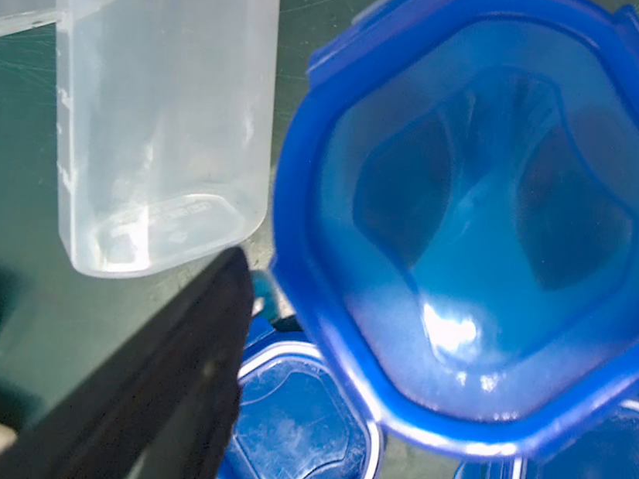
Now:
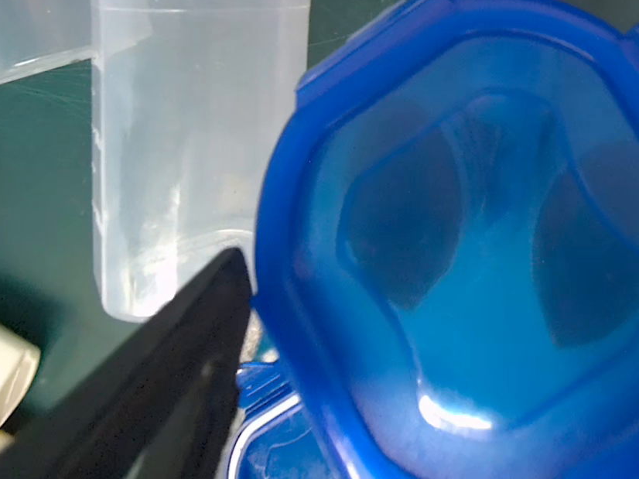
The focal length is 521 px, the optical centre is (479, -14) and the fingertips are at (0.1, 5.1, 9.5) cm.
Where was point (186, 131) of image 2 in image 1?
[157, 96]
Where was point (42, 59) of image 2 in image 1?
[1, 20]
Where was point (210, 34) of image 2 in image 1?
out of view
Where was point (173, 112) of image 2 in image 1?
[144, 76]
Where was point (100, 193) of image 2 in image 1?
[67, 153]
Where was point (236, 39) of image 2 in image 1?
[206, 3]
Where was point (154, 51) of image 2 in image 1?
[120, 15]
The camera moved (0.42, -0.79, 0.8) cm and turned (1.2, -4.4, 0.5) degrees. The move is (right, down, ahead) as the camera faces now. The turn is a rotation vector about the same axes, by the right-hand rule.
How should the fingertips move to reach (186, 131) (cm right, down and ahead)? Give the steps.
Match in image 1: (157, 96)
Lens distortion: small, but non-square pixels can throw off triangulation
Depth by eye ≈ 18.3 cm
Right of the camera ≈ -10.3 cm
Down from the camera ≈ 4.8 cm
From the fingertips = (right, down, depth) - fingertips = (-10.3, 4.8, 18.3) - (0.1, 5.1, 9.5) = (-10.4, -0.3, 8.8) cm
Would the fingertips close on that exact spot? no
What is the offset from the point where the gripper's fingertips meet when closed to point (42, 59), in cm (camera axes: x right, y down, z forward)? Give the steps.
Match in image 1: (1, 20)
Lens distortion: small
Corrected for the turn = (1, 20) rotated by (-1.2, 4.4, -0.5) degrees = (70, 32)
Parallax in x = 70 - 42 = 28 px
Pixels from centre = 70 - 479 = -409 px
Depth = (focal length * move right - pixels from centre * move ahead) / parallax = (521 * 0.42 - (-409) * 0.8) / 28 = (218.82 - (-327.2)) / 28 = 546.02 / 28 = 19.5 cm
Right of the camera = (x - centre x) * depth / focal length = (42 - 479) * 19.5 / 521 = -16.4 cm
Down from the camera = (y - centre y) * depth / focal length = (59 - (-14)) * 19.5 / 521 = 2.7 cm
From the fingertips = (right, down, depth) - fingertips = (-16.4, 2.7, 19.5) - (0.1, 5.1, 9.5) = (-16.5, -2.4, 10.0) cm
Would the fingertips close on that exact spot? no
